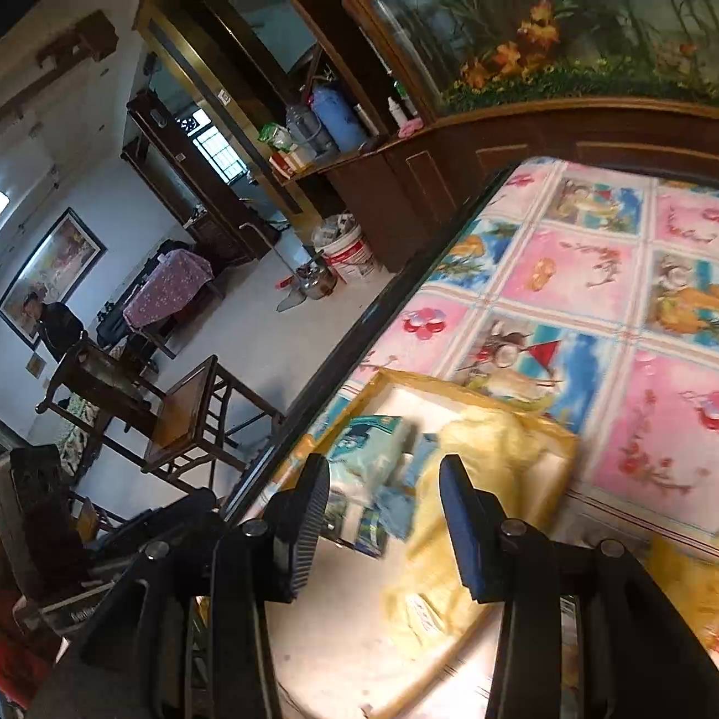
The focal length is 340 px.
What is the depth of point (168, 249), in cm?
369.7
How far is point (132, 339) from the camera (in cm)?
327.4
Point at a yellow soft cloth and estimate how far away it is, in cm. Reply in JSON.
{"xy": [429, 608], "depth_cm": 17.7}
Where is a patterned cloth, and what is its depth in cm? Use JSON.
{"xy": [173, 283], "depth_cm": 289.5}
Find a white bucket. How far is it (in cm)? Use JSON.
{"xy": [349, 255], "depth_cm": 181.9}
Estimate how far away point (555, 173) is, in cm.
39.9
